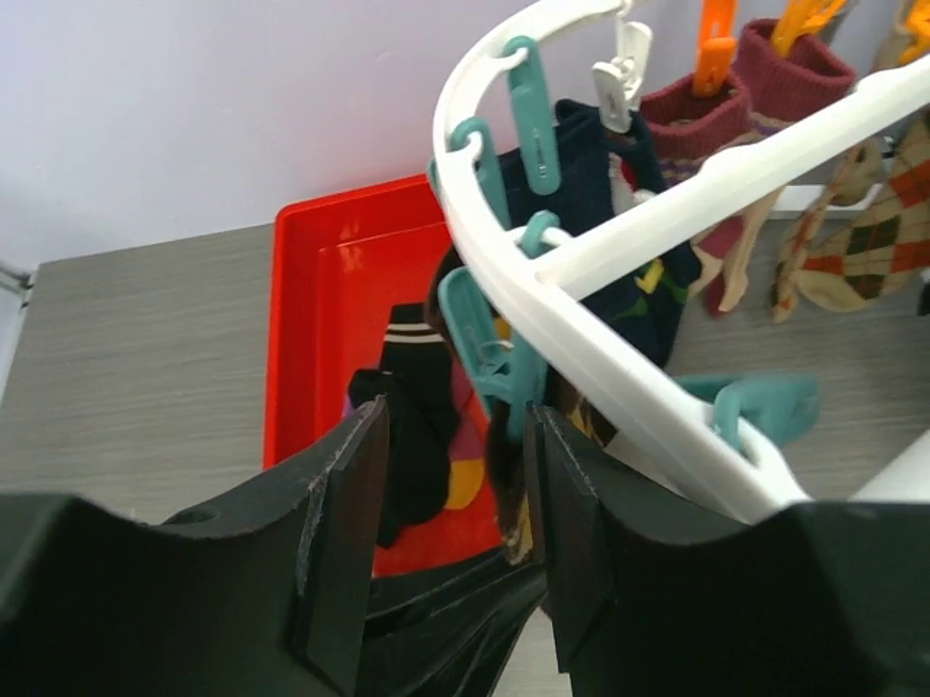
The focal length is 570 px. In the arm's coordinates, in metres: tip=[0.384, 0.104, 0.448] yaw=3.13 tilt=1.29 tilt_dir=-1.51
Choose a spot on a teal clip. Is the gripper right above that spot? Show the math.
Teal clip: pixel (477, 349)
Spot straight below the gripper: (577, 544)
Error right in the picture ≈ 0.002 m
Error up in the picture ≈ 0.025 m
Picture right, in the arm's axes = (cos(yaw), sin(yaw)) = (cos(3.13), sin(3.13)) = (-1.000, 0.012)
Picture up, in the arm's axes = (-sin(yaw), cos(yaw)) = (-0.012, -1.000)
Move = error right · picture right + error up · picture up = 0.002 · (-1.000, 0.012) + 0.025 · (-0.012, -1.000) = (-0.002, -0.025) m
New position = tip + move = (0.384, 0.104) + (-0.002, -0.025) = (0.382, 0.079) m
Distance to move = √((-0.002)² + (-0.025)²) = 0.025 m
Lined up (within 0.02 m)? 0.025 ≥ 0.02, so no
